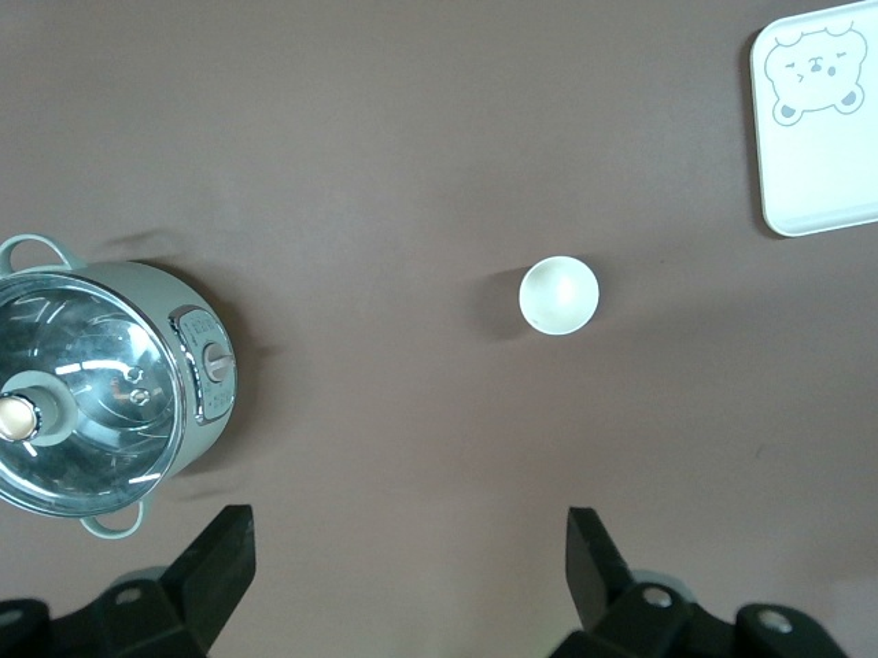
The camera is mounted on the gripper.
position of the white cup wrt camera, x right, y down, z forward, units m? (0.123, -0.046, 0.564)
